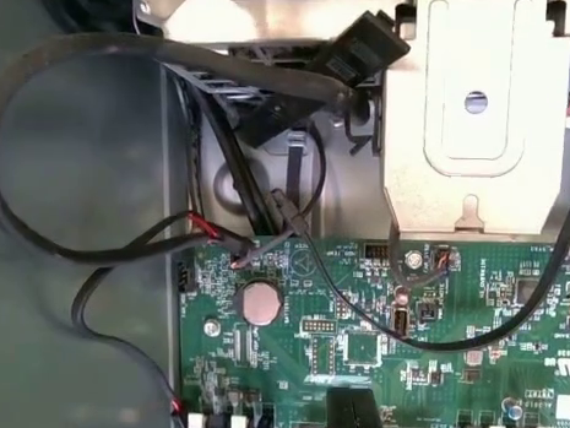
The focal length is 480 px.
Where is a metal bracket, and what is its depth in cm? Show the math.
Location: (476, 99)
Endpoints: (384, 99), (566, 107)
Size in pixels = √((566 - 384)² + (107 - 99)²) = 182 px
Actual size ≈ 4.9 cm
Distance from the camera = focal length × actual size / size in pixels = 480 × 4.9 / 182 = 12.9 cm
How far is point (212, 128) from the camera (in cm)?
22.3
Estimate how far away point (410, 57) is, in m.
0.132
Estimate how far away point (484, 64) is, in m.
0.130
